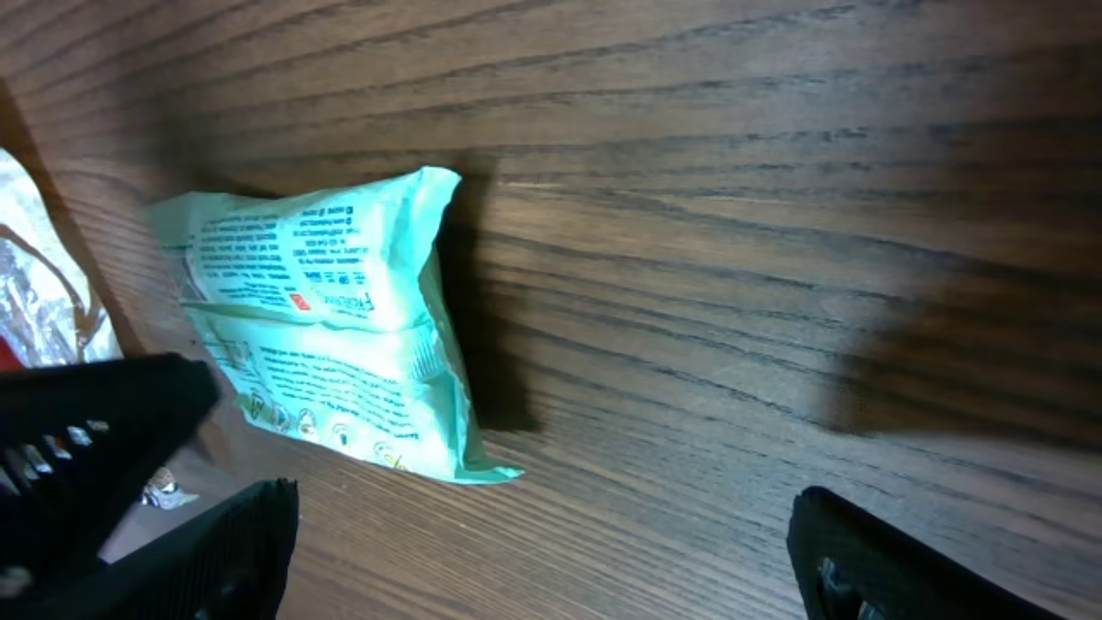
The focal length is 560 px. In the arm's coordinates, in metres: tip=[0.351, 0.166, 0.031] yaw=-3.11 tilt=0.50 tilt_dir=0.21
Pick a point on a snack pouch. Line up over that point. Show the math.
Snack pouch: at (303, 269)
Going straight down, the gripper lands at: (629, 389)
Error right in the image ≈ -0.072 m
Error up in the image ≈ 0.022 m
Image right, in the arm's axes = (cos(yaw), sin(yaw)) = (cos(-3.11), sin(-3.11)) = (-1.000, -0.032)
Image up, in the arm's axes = (-sin(yaw), cos(yaw)) = (0.032, -1.000)
Move = error right × image right + error up × image up = -0.072 × (-1.000, -0.032) + 0.022 × (0.032, -1.000) = (0.073, -0.020) m
Goal = tip + move = (0.351, 0.166) + (0.073, -0.020) = (0.424, 0.146) m
Length of the move = √(0.073² + (-0.020)²) = 0.076 m
Already lined up (within 0.02 m)? 0.076 ≥ 0.02, so no
